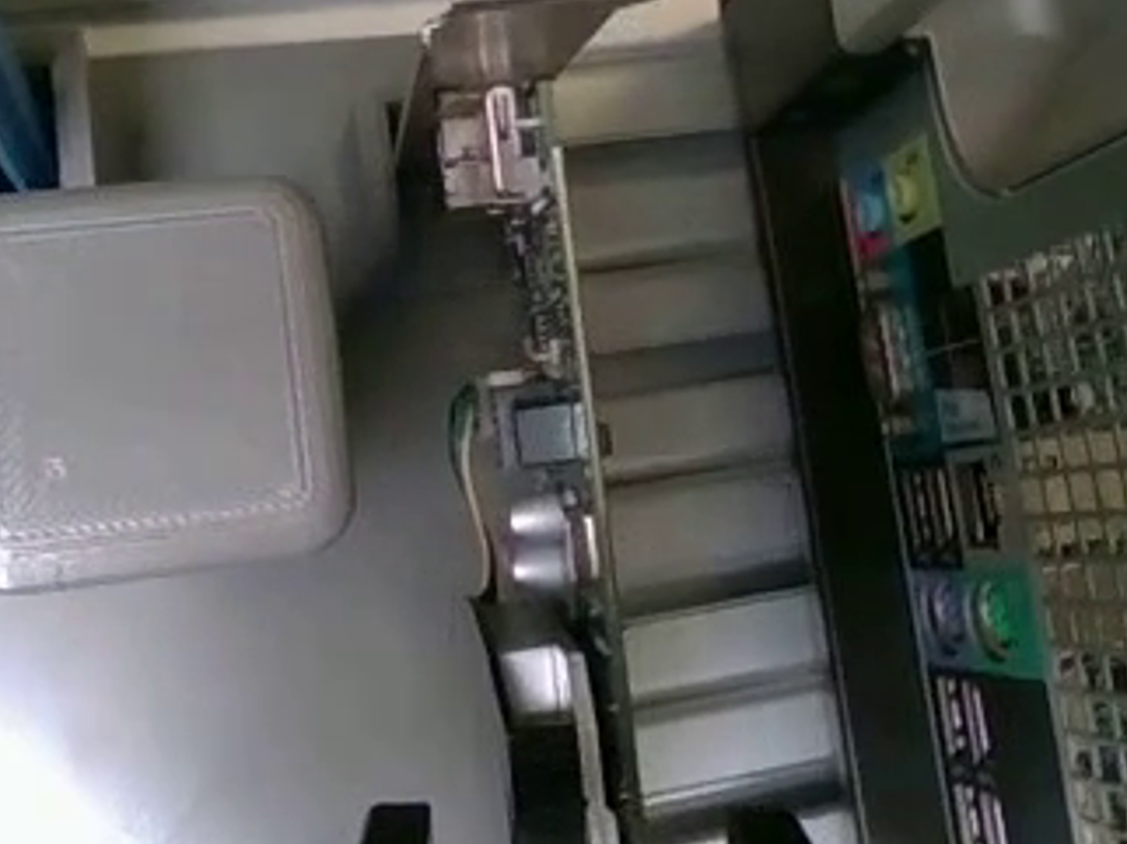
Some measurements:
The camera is twenty-four centimetres above the table.
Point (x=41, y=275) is fourteen centimetres above the table.
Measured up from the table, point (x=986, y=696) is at three centimetres.
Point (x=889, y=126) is four centimetres above the table.
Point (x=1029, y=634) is four centimetres above the table.
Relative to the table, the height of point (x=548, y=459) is eight centimetres.
